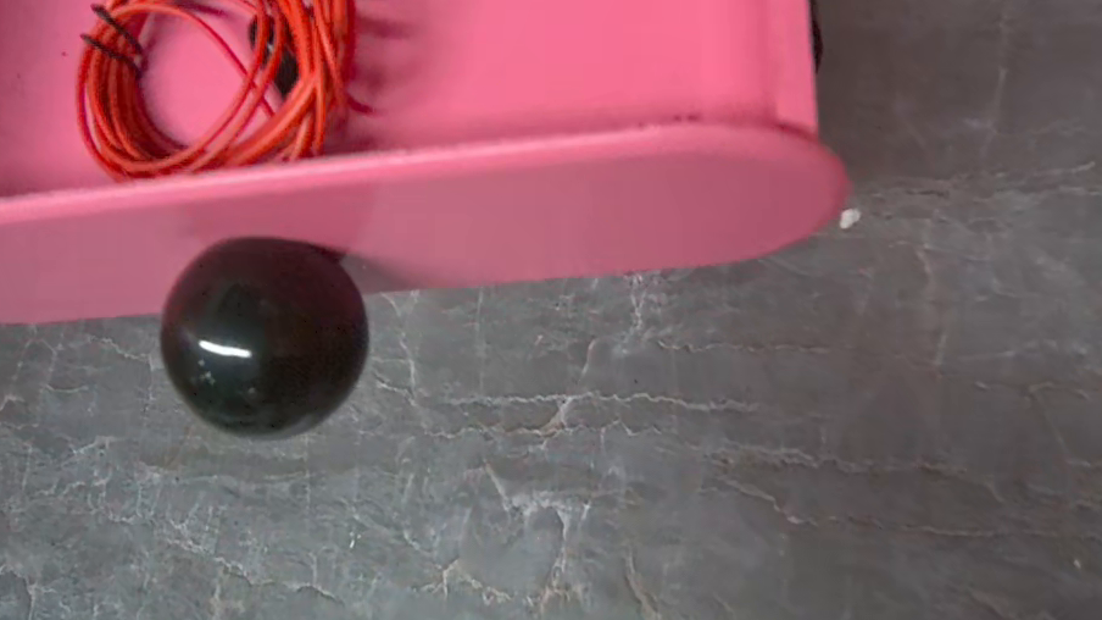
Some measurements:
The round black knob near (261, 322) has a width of 0.029 metres.
